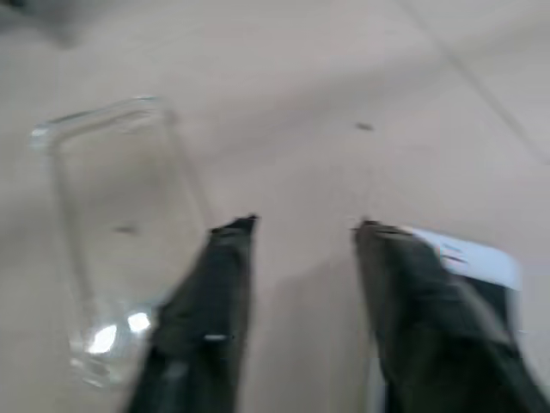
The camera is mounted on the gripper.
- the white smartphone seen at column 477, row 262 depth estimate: 137 millimeters
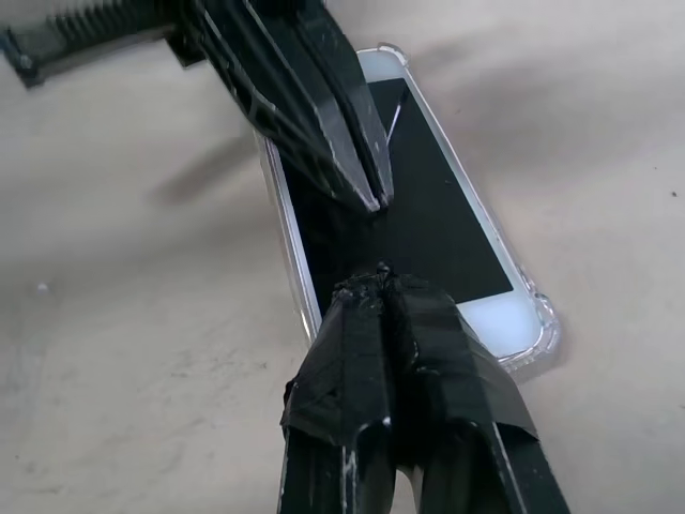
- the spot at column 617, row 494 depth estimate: 87 millimeters
